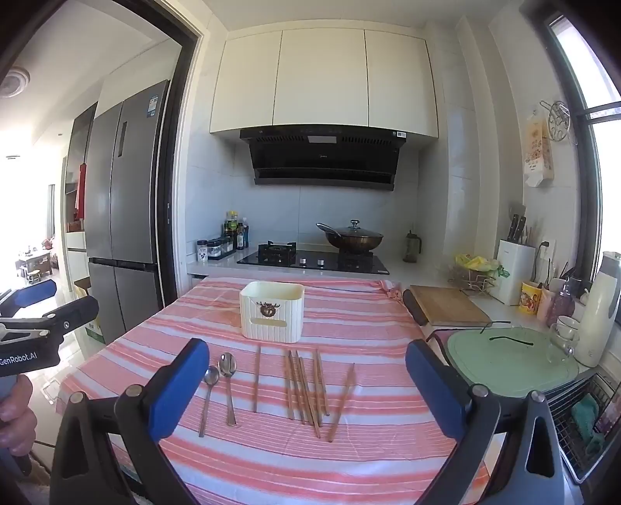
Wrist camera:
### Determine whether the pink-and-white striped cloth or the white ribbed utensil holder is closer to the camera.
the pink-and-white striped cloth

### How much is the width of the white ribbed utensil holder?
16.2 cm

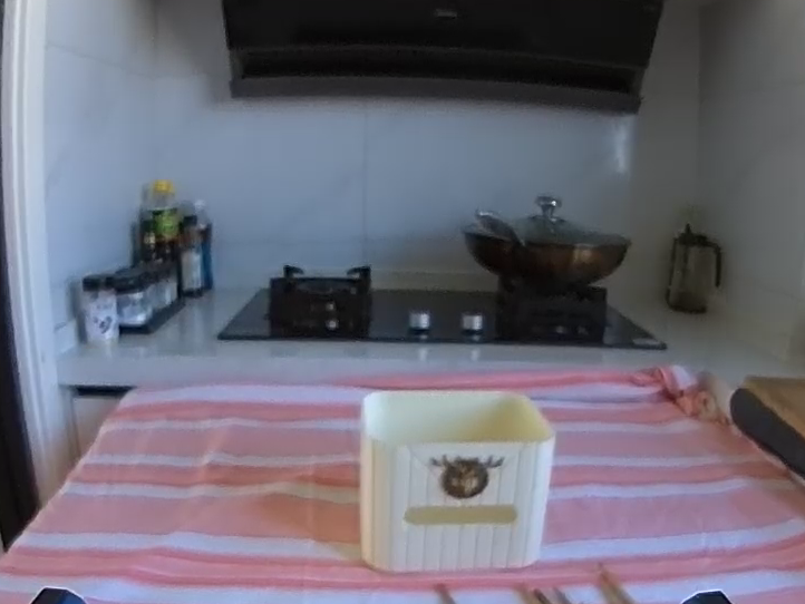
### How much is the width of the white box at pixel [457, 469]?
15.8 cm

